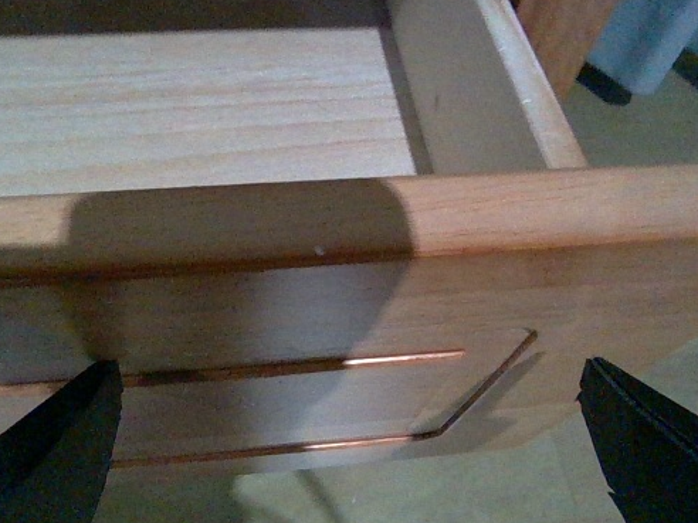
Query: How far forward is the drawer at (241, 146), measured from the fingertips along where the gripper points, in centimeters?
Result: 14.1 centimeters
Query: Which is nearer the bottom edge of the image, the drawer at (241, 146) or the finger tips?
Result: The finger tips
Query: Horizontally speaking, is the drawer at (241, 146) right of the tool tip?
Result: Nope
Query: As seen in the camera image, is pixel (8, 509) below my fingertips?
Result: Yep
